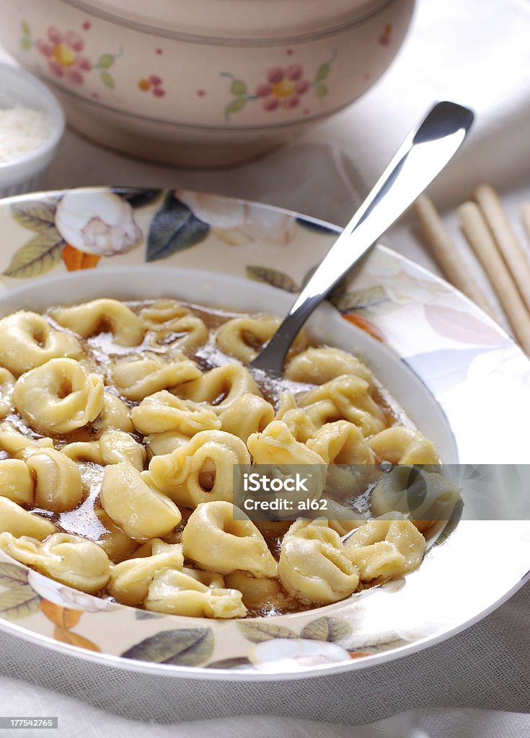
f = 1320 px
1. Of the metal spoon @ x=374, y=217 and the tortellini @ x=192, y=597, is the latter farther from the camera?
no
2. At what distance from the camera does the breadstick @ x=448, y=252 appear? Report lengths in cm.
approximately 61.4 centimetres
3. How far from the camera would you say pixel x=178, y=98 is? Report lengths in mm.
approximately 555 millimetres
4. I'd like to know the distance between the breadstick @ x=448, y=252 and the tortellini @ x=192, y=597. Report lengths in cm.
approximately 25.7 centimetres
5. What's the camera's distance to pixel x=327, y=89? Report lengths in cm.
approximately 57.5 centimetres
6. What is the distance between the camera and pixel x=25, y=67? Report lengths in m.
approximately 0.593 metres
